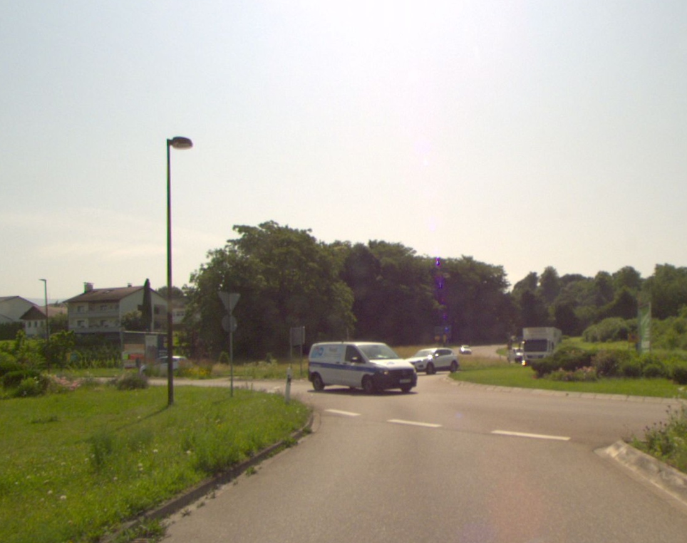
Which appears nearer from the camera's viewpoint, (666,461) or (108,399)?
(666,461)

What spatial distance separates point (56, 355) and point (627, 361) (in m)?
60.6

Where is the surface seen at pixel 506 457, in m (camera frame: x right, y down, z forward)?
(2.53, 2.83, 8.12)

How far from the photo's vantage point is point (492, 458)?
813 centimetres

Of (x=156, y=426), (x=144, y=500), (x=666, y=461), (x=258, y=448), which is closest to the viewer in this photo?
(x=144, y=500)

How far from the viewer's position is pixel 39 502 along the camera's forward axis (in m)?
6.64

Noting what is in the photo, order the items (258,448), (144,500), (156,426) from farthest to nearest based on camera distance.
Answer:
(156,426), (258,448), (144,500)

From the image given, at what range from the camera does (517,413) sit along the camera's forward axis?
13240mm

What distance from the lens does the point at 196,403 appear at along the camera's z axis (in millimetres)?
19161

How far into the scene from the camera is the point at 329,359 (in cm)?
2192

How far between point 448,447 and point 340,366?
39.4ft

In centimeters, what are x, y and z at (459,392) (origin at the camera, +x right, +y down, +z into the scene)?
(432, 435, 1985)

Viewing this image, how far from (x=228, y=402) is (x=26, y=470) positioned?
9.21 metres

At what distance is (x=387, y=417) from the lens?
45.0 feet

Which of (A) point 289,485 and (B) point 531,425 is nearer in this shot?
(A) point 289,485

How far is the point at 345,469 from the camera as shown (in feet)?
26.2

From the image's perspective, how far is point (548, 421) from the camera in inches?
458

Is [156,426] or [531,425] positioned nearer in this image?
[531,425]

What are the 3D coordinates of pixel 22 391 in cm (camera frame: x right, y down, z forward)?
(-1086, 439, 2211)

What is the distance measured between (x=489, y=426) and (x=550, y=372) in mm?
12835

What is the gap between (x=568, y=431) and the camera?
10.3m

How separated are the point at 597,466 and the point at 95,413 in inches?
620

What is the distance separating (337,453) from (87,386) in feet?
61.3
